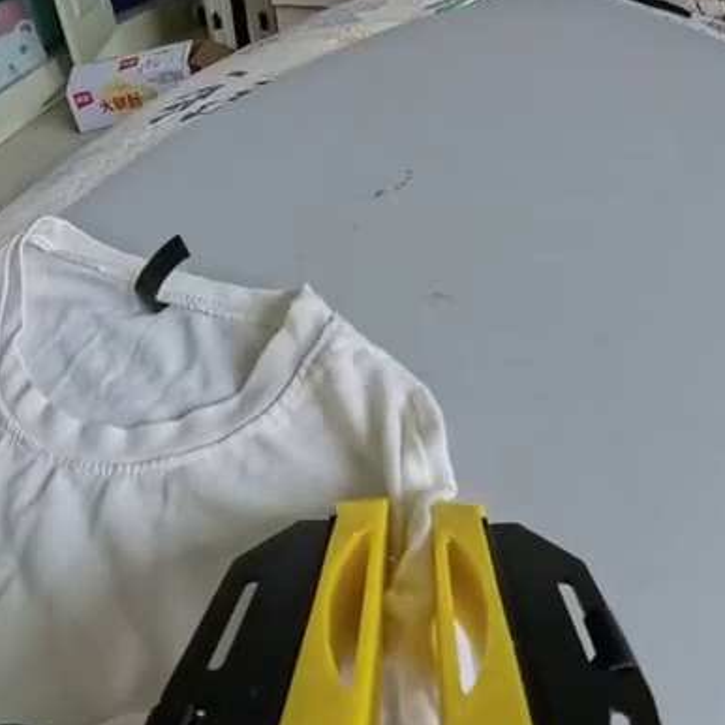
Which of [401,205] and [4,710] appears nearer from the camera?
[4,710]

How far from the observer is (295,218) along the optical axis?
1.160ft

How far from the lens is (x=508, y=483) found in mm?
220

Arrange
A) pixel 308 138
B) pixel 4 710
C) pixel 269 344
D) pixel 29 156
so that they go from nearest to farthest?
pixel 4 710, pixel 269 344, pixel 308 138, pixel 29 156

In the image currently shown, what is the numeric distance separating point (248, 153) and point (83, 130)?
1779mm

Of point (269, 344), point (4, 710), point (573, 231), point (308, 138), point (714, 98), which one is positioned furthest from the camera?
point (714, 98)

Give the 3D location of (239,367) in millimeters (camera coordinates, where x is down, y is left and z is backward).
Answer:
(1, 60, -262)

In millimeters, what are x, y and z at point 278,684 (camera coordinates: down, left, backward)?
(46, 13, -68)

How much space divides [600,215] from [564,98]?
0.713 ft

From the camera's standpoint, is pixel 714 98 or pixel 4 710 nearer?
pixel 4 710

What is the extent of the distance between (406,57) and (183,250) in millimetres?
415

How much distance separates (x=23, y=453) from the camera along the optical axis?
236mm

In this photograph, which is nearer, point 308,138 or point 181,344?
point 181,344

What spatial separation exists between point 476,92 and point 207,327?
0.37 m

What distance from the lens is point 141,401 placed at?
0.829 feet

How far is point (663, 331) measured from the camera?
27.9 cm

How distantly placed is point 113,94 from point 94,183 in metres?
1.62

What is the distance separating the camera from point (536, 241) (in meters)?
0.33

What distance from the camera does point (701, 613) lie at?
177mm

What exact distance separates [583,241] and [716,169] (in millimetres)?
222

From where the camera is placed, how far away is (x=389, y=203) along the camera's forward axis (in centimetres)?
36.0

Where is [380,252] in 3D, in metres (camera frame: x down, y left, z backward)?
(-0.067, -0.010, -0.324)

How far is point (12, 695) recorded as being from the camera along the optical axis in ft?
0.53
